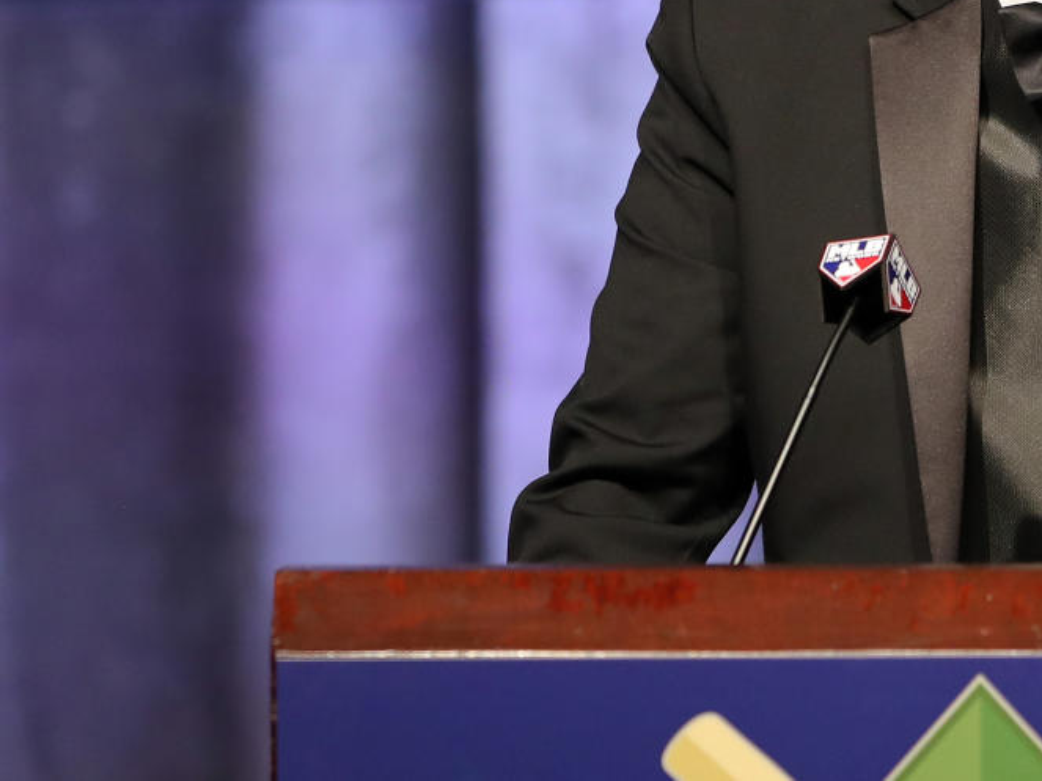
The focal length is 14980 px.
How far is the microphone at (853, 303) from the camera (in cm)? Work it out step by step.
Edges: (843, 239), (745, 565)
Actual size across the line of sight ≈ 18.9 cm
Size in the image = √((843 − 745)² + (565 − 239)²) = 340 px
Distance = focal length × actual size / size in the image = 14980 × 18.9 / 340 = 832.7 cm
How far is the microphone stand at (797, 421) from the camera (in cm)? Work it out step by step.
Edges: (853, 298), (736, 566)
Actual size across the line of sight ≈ 16.2 cm
Size in the image = √((853 − 736)² + (566 − 298)²) = 292 px
Distance = focal length × actual size / size in the image = 14980 × 16.2 / 292 = 831.1 cm
